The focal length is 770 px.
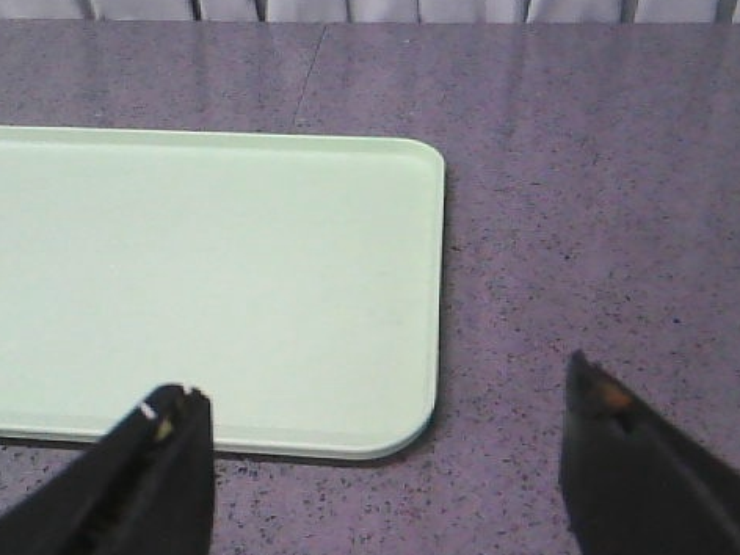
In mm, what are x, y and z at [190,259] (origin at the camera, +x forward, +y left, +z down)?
(449, 104, -11)

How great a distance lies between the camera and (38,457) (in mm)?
351

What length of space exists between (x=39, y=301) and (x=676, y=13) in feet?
1.956

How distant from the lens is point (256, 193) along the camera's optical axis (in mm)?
500

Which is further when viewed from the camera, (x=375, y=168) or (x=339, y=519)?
(x=375, y=168)

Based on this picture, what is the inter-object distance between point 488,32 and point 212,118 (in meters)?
0.278

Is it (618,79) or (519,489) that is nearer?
(519,489)

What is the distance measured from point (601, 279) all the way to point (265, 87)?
330 mm

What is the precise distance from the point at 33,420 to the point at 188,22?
0.487 metres

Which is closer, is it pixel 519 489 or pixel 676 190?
pixel 519 489

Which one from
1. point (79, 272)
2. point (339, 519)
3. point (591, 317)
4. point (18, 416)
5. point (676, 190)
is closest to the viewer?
point (339, 519)

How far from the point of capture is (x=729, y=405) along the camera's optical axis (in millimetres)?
363

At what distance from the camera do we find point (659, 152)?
53.2 cm

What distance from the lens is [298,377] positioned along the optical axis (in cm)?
37.9

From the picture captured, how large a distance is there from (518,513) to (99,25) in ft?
2.036

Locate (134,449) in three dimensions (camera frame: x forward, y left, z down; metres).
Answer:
(0.093, 0.028, 0.020)

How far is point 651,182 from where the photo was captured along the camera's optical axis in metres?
0.504

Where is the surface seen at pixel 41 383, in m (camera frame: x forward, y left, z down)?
(0.379, 0.159, 0.051)

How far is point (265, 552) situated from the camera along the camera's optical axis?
1.027ft

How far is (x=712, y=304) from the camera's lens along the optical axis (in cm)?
41.4

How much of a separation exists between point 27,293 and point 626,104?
17.33 inches

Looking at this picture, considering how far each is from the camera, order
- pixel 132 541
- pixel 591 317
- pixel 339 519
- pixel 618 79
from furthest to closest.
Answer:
pixel 618 79 → pixel 591 317 → pixel 339 519 → pixel 132 541

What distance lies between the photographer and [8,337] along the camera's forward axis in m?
0.402
